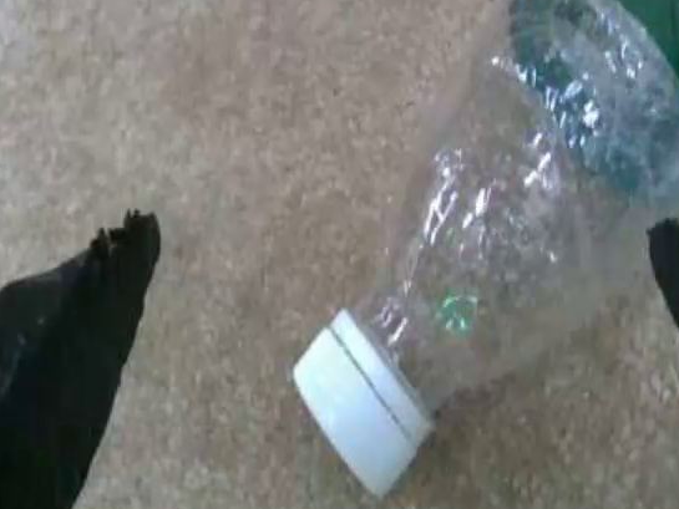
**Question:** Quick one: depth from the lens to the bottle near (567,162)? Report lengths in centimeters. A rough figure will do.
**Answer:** 13 cm

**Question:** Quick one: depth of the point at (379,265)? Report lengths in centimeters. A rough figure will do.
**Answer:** 19 cm

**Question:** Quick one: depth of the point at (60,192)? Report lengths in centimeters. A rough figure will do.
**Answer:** 24 cm

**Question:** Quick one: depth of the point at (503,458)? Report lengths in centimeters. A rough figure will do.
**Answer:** 16 cm

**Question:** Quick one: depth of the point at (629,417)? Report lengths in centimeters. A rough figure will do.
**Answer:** 16 cm

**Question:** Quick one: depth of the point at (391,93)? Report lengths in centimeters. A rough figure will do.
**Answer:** 21 cm

